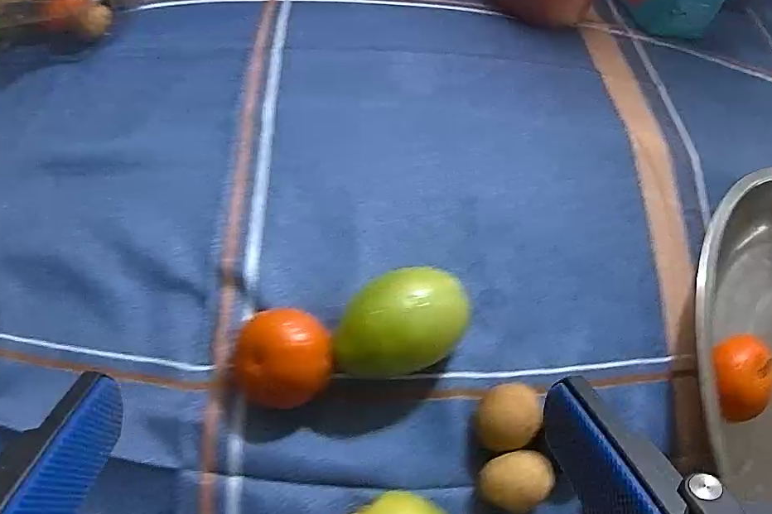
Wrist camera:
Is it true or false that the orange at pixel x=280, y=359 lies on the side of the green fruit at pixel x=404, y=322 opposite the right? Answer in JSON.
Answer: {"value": "true"}
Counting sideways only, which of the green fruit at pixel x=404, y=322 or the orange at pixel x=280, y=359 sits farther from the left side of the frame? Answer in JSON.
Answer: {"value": "the green fruit"}
